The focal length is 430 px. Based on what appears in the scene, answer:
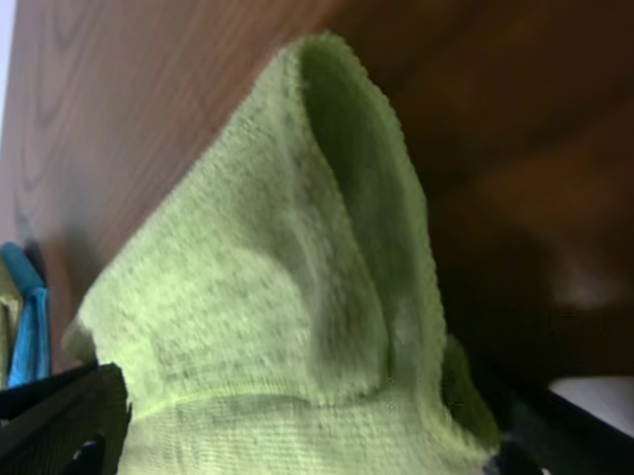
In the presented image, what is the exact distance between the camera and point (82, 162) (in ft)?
0.897

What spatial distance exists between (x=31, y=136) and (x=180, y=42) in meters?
0.291

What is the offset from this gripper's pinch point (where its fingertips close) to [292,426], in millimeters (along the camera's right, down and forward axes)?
(-1, 18, 23)

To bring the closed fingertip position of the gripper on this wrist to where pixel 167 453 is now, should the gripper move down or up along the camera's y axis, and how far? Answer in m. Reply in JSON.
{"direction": "down", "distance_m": 0.062}

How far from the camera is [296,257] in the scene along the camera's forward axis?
105 mm

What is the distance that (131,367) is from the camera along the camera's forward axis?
0.647 ft

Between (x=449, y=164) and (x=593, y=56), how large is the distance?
0.031 meters

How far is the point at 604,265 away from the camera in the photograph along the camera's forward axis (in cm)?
7.8

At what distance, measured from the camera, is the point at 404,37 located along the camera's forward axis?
0.322 feet

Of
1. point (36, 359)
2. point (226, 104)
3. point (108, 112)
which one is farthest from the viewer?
point (36, 359)

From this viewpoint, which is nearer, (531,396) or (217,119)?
(531,396)

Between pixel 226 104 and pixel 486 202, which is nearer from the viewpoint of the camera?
pixel 486 202

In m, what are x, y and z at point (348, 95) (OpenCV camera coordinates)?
(0.007, -0.031, 0.093)

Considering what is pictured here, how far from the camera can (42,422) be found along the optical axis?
0.064m

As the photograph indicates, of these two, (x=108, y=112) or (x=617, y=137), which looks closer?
(x=617, y=137)

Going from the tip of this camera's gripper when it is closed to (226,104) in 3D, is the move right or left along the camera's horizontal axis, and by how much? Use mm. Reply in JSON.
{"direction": "left", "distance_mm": 26}

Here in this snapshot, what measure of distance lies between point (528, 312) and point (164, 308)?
0.408ft

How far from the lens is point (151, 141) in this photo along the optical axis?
0.195 meters

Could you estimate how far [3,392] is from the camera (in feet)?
0.810

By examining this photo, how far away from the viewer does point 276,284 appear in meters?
0.115

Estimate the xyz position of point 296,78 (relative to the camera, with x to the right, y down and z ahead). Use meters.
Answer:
(-0.005, -0.034, 0.092)

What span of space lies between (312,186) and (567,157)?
4.8 centimetres

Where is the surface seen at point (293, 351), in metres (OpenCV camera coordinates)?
(-0.006, 0.031, 0.115)

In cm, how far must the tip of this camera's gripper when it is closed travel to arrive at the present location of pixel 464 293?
4.5

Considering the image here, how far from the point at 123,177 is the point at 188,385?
12.3 centimetres

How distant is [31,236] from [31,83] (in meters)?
0.169

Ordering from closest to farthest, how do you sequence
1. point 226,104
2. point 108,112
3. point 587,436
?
point 587,436, point 226,104, point 108,112
